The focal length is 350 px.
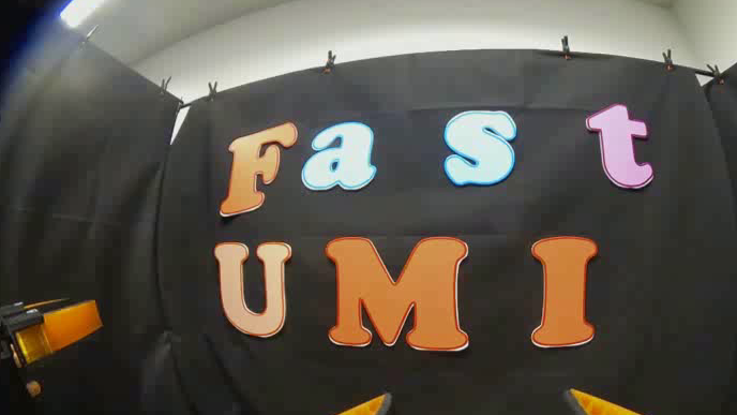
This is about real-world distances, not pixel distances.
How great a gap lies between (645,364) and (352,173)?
993mm

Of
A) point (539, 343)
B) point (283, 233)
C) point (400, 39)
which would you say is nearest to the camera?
point (539, 343)

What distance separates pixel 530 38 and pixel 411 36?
48.3 centimetres

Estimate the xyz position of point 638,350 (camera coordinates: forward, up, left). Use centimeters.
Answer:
(59.0, -40.6, -66.0)

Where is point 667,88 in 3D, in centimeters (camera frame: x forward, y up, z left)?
(75.2, 51.0, -92.9)

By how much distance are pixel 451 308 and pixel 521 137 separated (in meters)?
0.547

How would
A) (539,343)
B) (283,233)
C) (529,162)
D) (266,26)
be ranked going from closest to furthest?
(539,343), (529,162), (283,233), (266,26)

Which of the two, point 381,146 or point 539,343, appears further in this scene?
point 381,146

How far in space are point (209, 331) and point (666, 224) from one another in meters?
1.418

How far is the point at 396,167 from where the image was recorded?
93.0 centimetres

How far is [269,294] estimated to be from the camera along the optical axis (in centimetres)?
90.3

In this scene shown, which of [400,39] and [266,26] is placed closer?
[400,39]

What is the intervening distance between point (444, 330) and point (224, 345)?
699mm

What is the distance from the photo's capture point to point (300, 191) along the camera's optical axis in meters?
0.977

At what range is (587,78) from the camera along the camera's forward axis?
0.850 m

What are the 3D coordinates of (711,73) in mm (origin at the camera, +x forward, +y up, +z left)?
(682, 650, -1158)

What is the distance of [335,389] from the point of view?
0.816m

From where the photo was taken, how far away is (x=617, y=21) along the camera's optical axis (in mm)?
1039

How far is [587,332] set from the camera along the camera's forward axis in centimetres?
65.7

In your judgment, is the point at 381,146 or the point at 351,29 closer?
the point at 381,146

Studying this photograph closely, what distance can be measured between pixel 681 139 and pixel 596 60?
0.415 meters

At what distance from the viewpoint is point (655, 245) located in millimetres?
648

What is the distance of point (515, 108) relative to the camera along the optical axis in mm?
879
